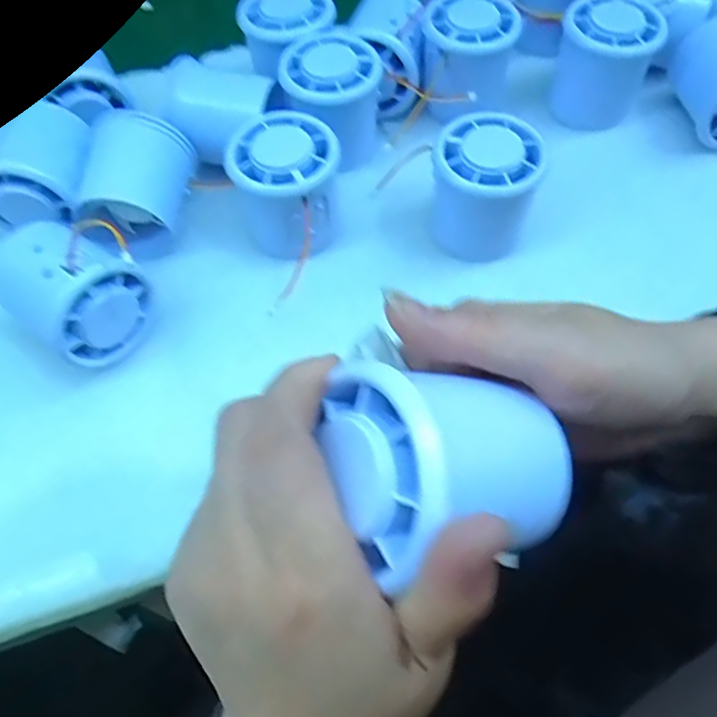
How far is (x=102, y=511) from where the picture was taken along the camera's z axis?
0.268 m

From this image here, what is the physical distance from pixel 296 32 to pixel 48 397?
24.1 cm

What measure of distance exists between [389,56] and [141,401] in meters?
0.240

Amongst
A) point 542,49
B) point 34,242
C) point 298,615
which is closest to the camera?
point 298,615

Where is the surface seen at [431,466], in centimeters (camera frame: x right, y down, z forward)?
(1.6, 2.3, 12.6)

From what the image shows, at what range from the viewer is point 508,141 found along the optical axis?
289mm

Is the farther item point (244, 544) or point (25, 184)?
point (25, 184)

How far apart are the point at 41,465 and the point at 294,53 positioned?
0.831 feet

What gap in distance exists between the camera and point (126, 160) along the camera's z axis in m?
0.313

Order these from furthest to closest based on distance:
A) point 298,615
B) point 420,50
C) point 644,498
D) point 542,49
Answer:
point 542,49 > point 420,50 > point 644,498 > point 298,615

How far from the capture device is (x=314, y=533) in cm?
12.8

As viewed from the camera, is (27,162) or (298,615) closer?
(298,615)

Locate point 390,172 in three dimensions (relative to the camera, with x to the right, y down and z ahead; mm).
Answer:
(19, -110, 348)

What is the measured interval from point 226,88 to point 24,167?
112 mm

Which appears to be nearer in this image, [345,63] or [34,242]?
[34,242]

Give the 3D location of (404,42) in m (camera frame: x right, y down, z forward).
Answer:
(0.027, -0.185, 0.345)

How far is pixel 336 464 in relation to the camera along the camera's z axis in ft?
0.476

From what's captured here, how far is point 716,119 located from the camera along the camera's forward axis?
1.120ft

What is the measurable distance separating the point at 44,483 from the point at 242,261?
147 mm

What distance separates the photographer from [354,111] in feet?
1.099

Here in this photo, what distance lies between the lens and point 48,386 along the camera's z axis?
29.5 cm

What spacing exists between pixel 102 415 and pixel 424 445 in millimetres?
216

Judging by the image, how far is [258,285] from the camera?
31.8cm
